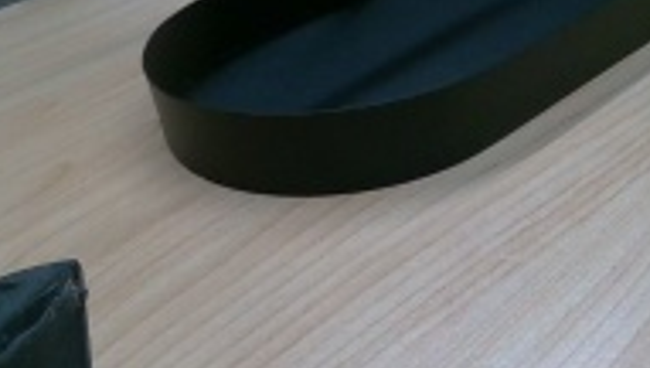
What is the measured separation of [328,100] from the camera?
307 mm

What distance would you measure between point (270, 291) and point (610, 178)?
11.3cm

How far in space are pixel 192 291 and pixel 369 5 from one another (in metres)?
0.217

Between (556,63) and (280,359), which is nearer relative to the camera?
(280,359)

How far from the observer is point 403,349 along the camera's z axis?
0.610 ft

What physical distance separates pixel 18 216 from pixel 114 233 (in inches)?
1.74

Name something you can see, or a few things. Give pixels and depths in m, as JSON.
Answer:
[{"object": "black oval metal tray", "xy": [450, 39], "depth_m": 0.339}]

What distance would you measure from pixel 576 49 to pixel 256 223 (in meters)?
0.133

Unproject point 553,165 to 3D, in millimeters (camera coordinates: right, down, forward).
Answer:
(75, -6, 245)

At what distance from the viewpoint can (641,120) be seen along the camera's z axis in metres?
0.259

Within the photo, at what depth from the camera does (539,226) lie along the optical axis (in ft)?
0.718

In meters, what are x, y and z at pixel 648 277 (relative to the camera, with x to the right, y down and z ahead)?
(0.086, 0.025, 0.195)

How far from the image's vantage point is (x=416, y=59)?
1.071 ft

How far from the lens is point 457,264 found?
0.691 ft

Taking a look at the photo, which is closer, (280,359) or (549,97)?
(280,359)

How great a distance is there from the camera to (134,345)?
0.662 feet

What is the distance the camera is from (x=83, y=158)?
0.300 m

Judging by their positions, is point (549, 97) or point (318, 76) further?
point (318, 76)
